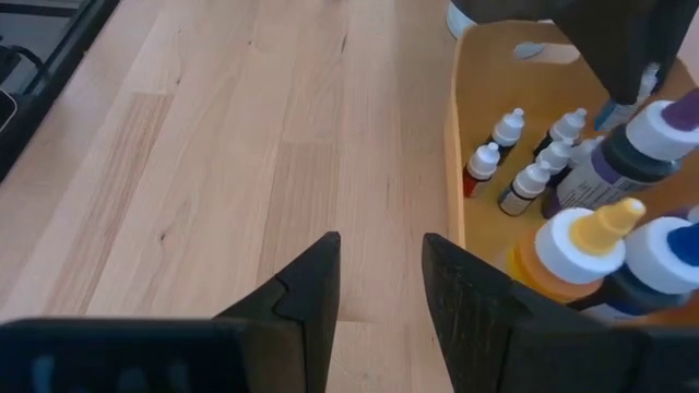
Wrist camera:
Horizontally, the tray at (453, 164) is offset from the gripper to the right.
